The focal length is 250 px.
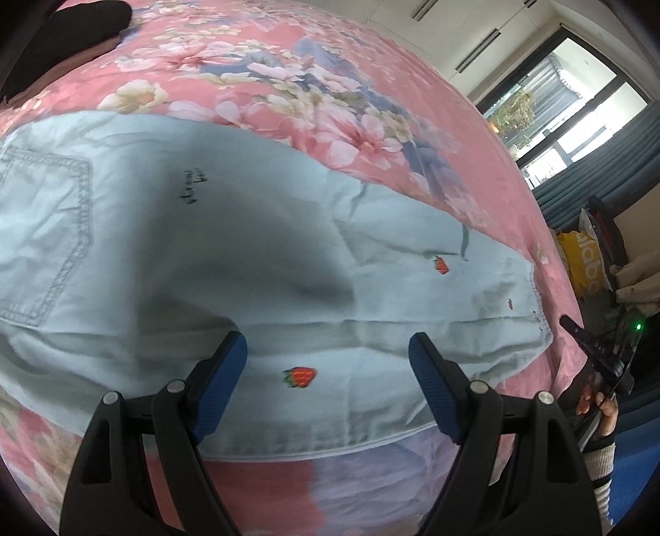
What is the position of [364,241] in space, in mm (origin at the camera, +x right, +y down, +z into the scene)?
(24, -20, 182)

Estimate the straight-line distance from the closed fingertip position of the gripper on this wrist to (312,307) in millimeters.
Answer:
20

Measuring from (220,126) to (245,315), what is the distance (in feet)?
0.441

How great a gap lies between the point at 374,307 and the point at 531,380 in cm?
26.4

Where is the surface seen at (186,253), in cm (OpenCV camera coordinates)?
(-7.6, -0.9, 11.9)

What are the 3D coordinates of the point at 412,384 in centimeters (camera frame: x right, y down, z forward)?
(5.4, 7.6, 15.0)

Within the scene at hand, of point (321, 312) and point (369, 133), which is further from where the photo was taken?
point (369, 133)

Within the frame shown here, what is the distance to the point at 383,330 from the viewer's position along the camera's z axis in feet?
0.518

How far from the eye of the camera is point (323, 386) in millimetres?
126

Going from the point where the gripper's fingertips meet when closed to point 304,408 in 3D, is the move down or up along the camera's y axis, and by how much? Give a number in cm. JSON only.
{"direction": "down", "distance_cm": 3.7}

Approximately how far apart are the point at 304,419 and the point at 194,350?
0.065m

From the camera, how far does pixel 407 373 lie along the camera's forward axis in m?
0.152

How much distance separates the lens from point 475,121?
61.3 centimetres

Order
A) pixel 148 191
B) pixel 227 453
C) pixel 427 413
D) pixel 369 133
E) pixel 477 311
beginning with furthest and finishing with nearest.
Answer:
pixel 369 133 > pixel 477 311 > pixel 427 413 > pixel 148 191 > pixel 227 453

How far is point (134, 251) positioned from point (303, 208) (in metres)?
0.112

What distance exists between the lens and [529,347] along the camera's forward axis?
0.230m

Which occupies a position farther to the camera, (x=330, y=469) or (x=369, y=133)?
(x=369, y=133)

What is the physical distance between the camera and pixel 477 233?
251 mm

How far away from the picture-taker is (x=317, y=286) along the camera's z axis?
0.150m

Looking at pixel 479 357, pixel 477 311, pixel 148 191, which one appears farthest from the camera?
pixel 477 311

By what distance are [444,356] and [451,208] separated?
195mm

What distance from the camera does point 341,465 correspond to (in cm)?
11.0

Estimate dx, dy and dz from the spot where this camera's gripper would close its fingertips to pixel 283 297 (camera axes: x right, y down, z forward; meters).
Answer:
(-0.026, -0.020, 0.007)

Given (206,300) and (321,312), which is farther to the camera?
(321,312)

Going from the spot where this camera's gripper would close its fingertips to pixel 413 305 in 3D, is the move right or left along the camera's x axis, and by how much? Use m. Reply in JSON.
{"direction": "right", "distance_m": 0.061}

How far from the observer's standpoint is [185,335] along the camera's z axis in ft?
0.343

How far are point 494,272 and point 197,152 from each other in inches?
12.28
